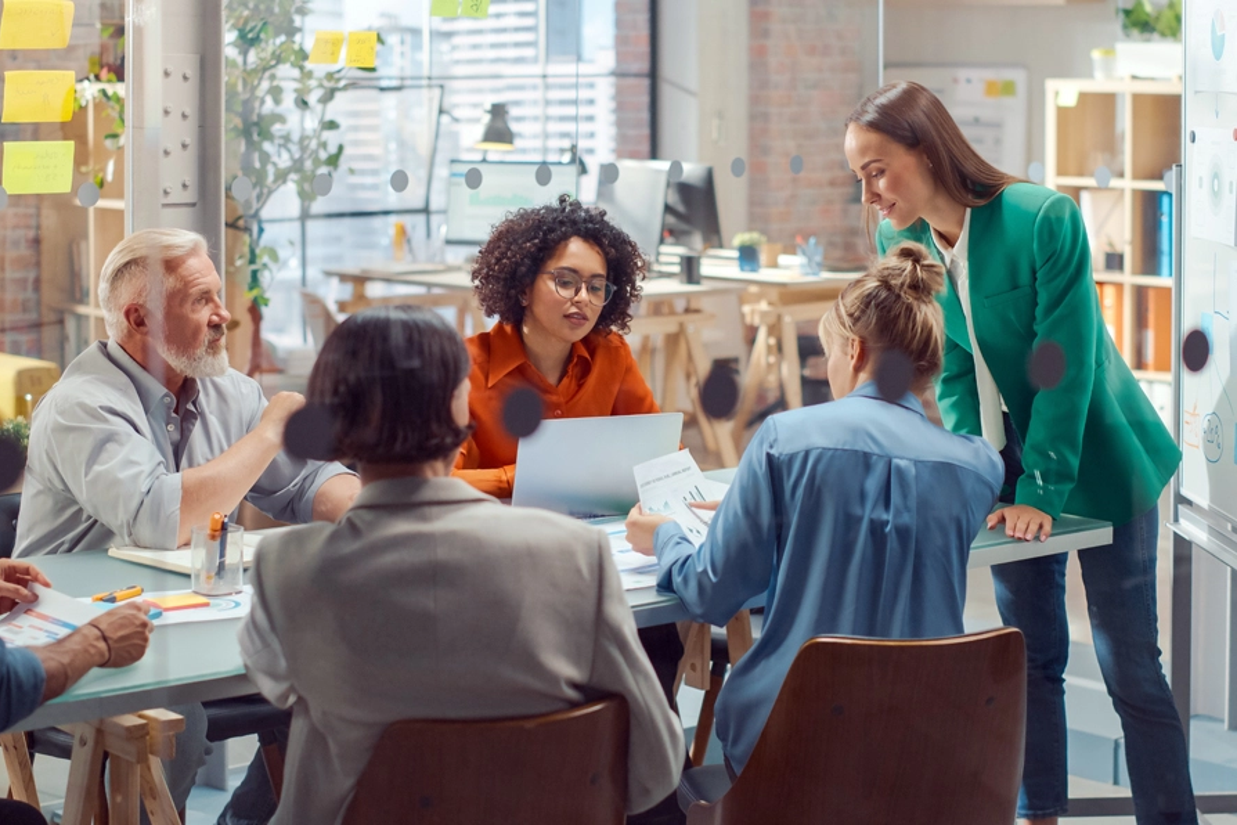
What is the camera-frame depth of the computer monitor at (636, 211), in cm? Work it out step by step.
Edge pixels: (649, 161), (649, 262)
True span parallel to the image plane: about 31.5 cm
Span in the image = 262 - 161 = 101 px
Focal length: about 1460 px
Depth = focal length * true span / span in the image = 1460 * 31.5 / 101 = 455.3 cm
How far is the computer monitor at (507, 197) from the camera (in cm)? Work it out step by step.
Edge pixels: (447, 194), (576, 196)
True span parallel to the image plane: about 36.7 cm
Span in the image = sqrt((576 - 447)^2 + (196 - 194)^2) = 129 px
Depth = focal length * true span / span in the image = 1460 * 36.7 / 129 = 415.4 cm
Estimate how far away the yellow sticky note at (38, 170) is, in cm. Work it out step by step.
Edge pixels: (2, 167), (73, 167)
True span parallel to the image plane: about 15.0 cm
Span in the image = 73 - 2 = 71 px
Depth = focal length * true span / span in the image = 1460 * 15.0 / 71 = 308.5 cm
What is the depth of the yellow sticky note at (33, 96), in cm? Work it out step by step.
Edge pixels: (3, 96), (74, 96)
True span parallel to the image plane: about 15.0 cm
Span in the image = 74 - 3 = 71 px
Depth = focal length * true span / span in the image = 1460 * 15.0 / 71 = 308.5 cm
